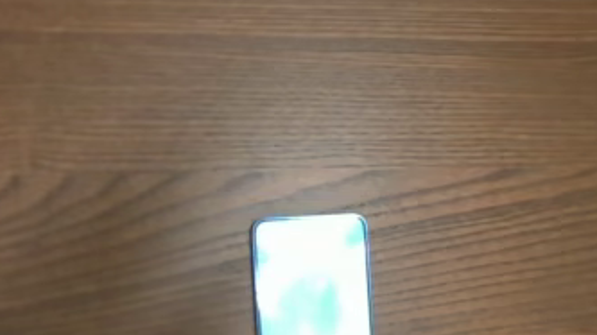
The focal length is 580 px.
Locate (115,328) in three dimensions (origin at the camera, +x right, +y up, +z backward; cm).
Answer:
(-11.2, -10.0, -35.8)

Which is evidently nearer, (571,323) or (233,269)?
(233,269)

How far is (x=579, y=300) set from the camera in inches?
16.15

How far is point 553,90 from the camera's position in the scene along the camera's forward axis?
43.2 cm

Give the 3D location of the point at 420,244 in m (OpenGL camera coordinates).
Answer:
(0.085, -0.054, -0.397)

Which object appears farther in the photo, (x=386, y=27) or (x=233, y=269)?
(x=386, y=27)

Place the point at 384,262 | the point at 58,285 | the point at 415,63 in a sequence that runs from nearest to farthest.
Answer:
1. the point at 58,285
2. the point at 384,262
3. the point at 415,63

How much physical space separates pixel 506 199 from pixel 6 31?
34.7cm

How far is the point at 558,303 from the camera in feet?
1.33

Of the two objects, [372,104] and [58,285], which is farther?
[372,104]

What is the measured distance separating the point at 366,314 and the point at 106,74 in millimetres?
226

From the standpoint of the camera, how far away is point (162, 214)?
37.3 centimetres

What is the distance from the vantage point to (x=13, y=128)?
36.8cm

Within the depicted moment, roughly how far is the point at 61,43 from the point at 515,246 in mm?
332

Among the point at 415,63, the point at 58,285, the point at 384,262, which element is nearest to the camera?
the point at 58,285

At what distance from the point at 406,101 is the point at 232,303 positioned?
0.599 ft

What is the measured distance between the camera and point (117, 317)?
35.9 cm

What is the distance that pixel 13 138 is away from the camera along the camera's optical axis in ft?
1.20

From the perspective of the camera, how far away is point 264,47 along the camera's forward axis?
0.40 metres

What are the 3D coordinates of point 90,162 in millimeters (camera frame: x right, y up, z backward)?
(-128, 2, -371)

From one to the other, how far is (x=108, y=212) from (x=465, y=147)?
0.803 ft

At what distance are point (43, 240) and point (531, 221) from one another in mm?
328

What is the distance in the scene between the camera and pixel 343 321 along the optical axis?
371 millimetres
